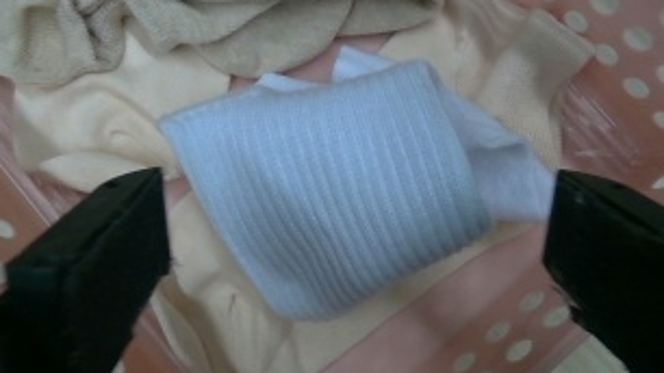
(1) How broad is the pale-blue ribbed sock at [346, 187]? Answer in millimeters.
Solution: 53 millimeters
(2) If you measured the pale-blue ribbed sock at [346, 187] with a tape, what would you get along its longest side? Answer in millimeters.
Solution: 86 millimeters
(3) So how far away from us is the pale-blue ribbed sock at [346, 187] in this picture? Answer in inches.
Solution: 4.6 inches
